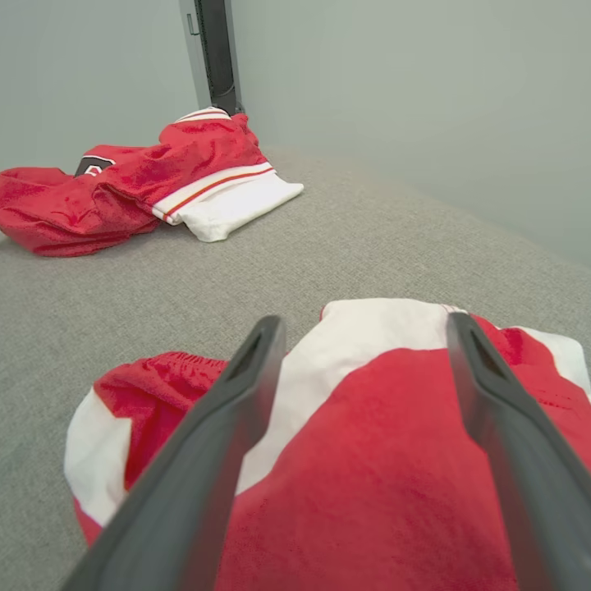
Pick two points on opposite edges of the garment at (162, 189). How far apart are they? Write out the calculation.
True span ≈ 24.5 cm
Edges: (10, 236), (265, 158)
Span in the image = sqrt((265 - 10)^2 + (236 - 158)^2) = 267 px
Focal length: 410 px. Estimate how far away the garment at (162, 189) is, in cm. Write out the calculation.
Depth = focal length * true span / span in the image = 410 * 24.5 / 267 = 37.6 cm
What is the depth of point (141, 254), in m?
0.328
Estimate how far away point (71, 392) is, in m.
0.234
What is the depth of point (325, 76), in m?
0.820
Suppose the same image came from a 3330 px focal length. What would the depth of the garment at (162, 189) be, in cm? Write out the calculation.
Depth = focal length * true span / span in the image = 3330 * 24.5 / 267 = 305.6 cm
